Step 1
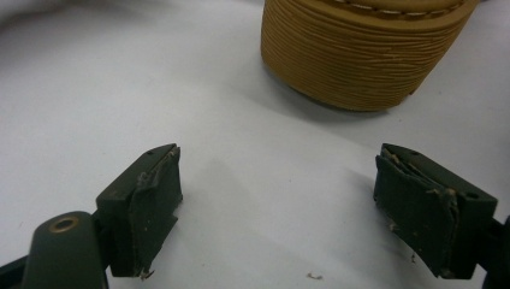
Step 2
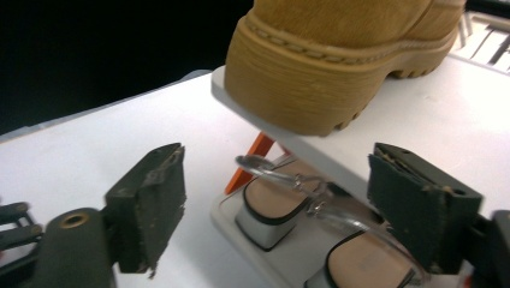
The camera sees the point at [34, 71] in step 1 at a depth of 0.145 m.
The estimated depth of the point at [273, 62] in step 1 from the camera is 0.123 m.
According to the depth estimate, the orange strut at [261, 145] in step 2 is 0.295 m from the camera.
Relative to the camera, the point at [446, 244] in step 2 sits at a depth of 0.068 m.
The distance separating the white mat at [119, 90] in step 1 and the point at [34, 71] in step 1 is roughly 0.055 m.
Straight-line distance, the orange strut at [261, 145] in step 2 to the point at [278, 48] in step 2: 0.178 m.
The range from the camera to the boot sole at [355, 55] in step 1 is 0.096 m.
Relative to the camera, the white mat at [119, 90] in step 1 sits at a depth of 0.136 m.
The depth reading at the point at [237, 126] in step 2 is 0.423 m.
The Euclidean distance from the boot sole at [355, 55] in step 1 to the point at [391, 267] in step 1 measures 0.076 m.
